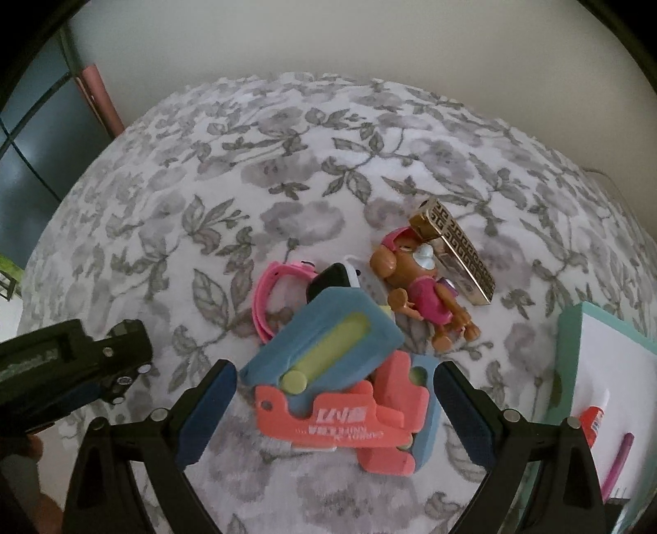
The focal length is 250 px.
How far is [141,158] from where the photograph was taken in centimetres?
28.3

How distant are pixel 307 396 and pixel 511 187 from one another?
0.875ft

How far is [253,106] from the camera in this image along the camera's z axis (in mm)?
298

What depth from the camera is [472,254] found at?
0.142 metres

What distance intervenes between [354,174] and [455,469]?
0.243m

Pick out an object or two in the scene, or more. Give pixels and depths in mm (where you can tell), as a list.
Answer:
- coral foam cutter (340, 415): 96 mm
- pink watch (279, 296): 169 mm
- teal tray (568, 357)
- blue foam case (324, 341): 100 mm
- gold bar-shaped case (459, 255): 137 mm

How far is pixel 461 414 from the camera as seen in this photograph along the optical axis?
7.9cm

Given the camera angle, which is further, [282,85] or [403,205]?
[282,85]

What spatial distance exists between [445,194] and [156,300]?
26.5cm

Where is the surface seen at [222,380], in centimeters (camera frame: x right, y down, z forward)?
(-4.7, 3.9, 9.5)

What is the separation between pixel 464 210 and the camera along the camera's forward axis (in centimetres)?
18.8

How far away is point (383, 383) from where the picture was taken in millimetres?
125

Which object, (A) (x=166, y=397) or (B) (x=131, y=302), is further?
(B) (x=131, y=302)

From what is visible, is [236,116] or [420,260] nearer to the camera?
[420,260]

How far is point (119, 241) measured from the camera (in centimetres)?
20.8

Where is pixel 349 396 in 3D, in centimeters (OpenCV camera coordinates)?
(0.7, 4.4, 9.7)

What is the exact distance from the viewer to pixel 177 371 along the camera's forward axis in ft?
0.494

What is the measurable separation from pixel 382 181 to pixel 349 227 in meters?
0.059
